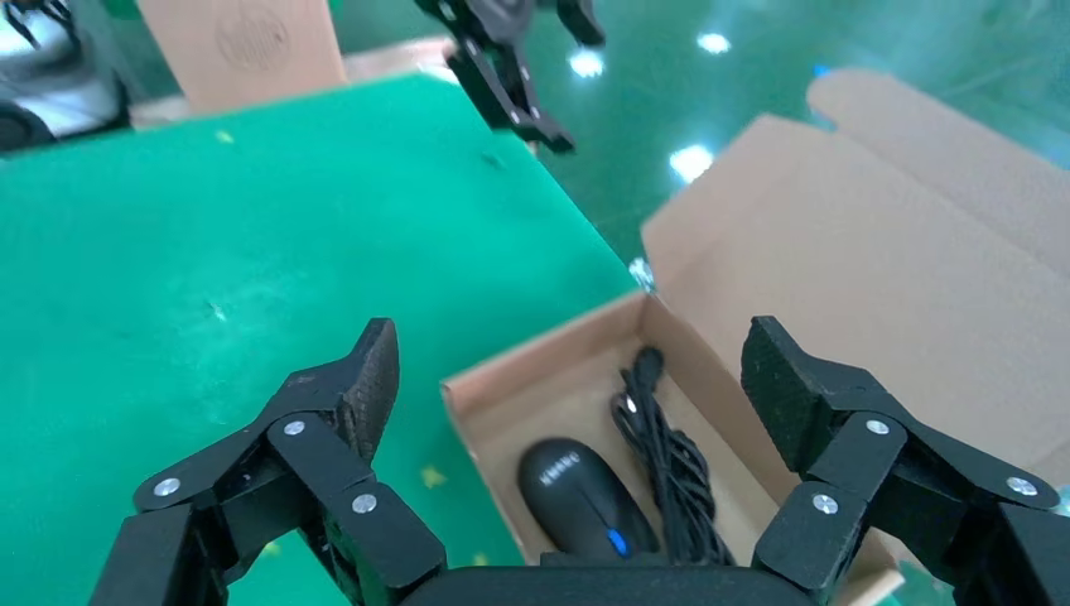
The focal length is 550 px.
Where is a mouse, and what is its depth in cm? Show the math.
Pixel: (592, 520)
Opposite edges: (545, 533), (619, 480)
Size in the image = sqrt((619 - 545)^2 + (533 - 480)^2) = 91 px
Actual size: about 5.7 cm
Depth = focal length * actual size / size in the image = 550 * 5.7 / 91 = 34.5 cm
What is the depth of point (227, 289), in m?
0.456
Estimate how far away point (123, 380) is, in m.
0.397
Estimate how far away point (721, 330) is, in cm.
35.9
